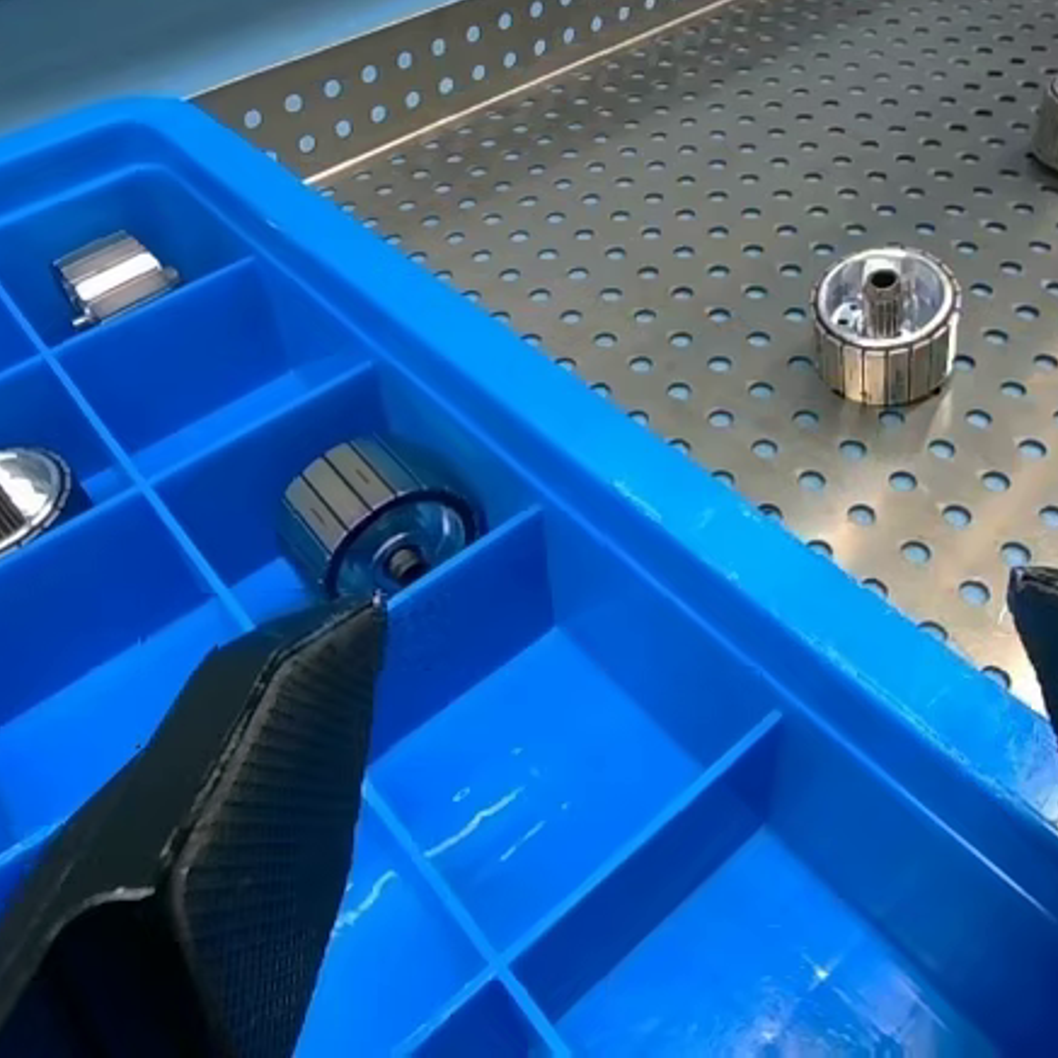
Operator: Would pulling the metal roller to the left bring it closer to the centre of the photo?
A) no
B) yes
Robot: B) yes
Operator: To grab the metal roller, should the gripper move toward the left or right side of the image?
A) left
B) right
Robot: B) right
